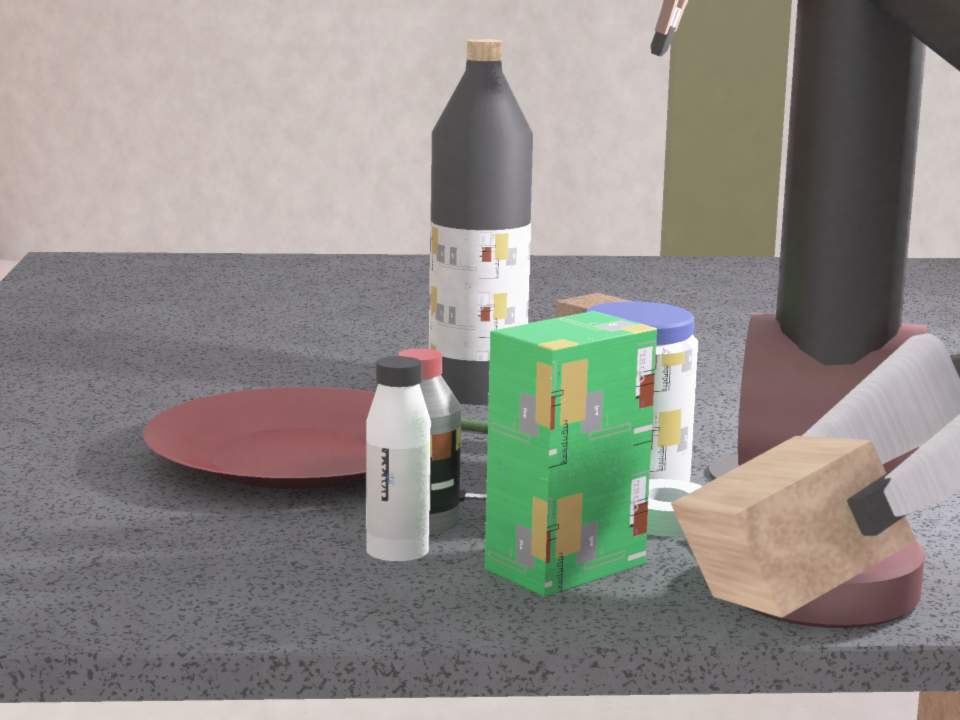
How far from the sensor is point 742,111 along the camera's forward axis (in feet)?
8.880

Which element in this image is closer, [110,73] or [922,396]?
[922,396]

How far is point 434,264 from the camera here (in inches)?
57.33

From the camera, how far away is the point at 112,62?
17.193ft

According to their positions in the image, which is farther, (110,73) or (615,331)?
(110,73)

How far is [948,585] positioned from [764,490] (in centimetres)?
63.2

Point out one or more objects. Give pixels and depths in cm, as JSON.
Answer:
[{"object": "bottle", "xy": [398, 463], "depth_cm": 109.0}, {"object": "block", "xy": [787, 524], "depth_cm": 49.7}]

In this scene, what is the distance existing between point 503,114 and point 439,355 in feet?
1.107

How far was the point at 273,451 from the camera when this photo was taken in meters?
1.313

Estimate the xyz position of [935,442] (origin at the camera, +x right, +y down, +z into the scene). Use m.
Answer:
(0.137, 0.025, 0.504)

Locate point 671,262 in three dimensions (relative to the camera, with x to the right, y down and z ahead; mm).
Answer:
(239, -122, 2085)

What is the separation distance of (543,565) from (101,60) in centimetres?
450.9

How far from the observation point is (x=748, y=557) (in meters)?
0.499

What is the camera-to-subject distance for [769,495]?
49.6cm

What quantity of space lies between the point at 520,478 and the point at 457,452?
113 millimetres

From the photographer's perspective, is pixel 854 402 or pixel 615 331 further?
pixel 615 331

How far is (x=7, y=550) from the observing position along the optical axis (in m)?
1.112

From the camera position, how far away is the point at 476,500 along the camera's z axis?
48.25 inches
